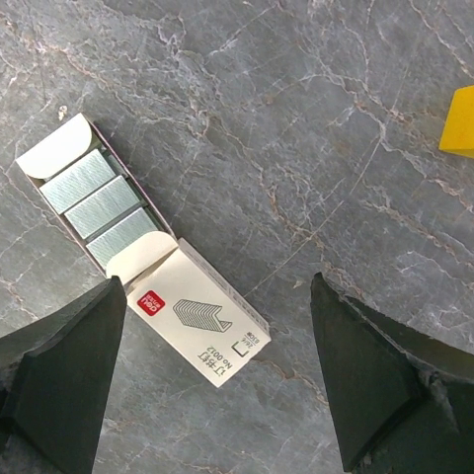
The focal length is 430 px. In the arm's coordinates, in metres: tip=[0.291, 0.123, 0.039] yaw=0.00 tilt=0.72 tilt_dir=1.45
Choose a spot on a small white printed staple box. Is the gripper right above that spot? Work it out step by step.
Small white printed staple box: at (187, 301)
Going straight down, the gripper lands at: (212, 275)
Gap right in the image ≈ -0.010 m
Gap up in the image ≈ -0.011 m
Image right, in the arm's axes = (cos(yaw), sin(yaw)) = (cos(0.00), sin(0.00)) = (1.000, 0.000)
Image up, in the arm's axes = (-sin(yaw), cos(yaw)) = (0.000, 1.000)
Move = gap right × image right + gap up × image up = -0.010 × (1.000, 0.000) + (-0.011) × (0.000, 1.000) = (-0.010, -0.011) m
New position = tip + move = (0.291, 0.123) + (-0.010, -0.011) = (0.281, 0.112) m
Length of the move = √((-0.010)² + (-0.011)²) = 0.015 m
Lined up (within 0.02 m)? 0.015 < 0.02, so yes
